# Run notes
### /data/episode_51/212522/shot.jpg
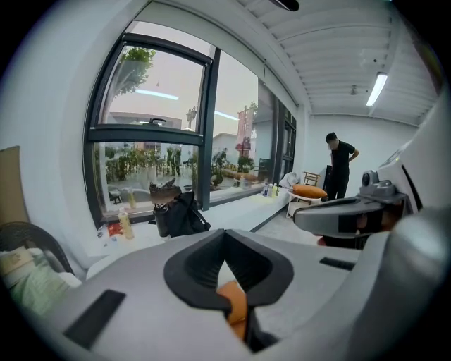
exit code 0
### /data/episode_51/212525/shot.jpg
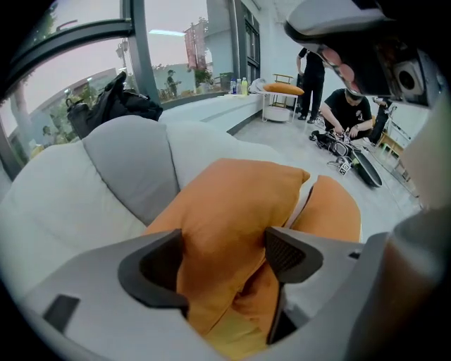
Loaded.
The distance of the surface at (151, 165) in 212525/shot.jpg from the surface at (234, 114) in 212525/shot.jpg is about 100.9 centimetres.
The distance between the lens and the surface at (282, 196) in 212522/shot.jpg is 163.4 centimetres.
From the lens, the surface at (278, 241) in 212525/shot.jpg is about 8.1 centimetres away.
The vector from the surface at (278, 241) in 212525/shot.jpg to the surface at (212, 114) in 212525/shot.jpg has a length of 82.8 centimetres.
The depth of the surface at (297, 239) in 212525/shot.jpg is 6.3 centimetres.
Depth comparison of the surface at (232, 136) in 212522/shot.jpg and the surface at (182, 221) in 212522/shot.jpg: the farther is the surface at (232, 136) in 212522/shot.jpg.
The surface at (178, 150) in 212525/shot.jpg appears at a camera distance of 28.6 centimetres.
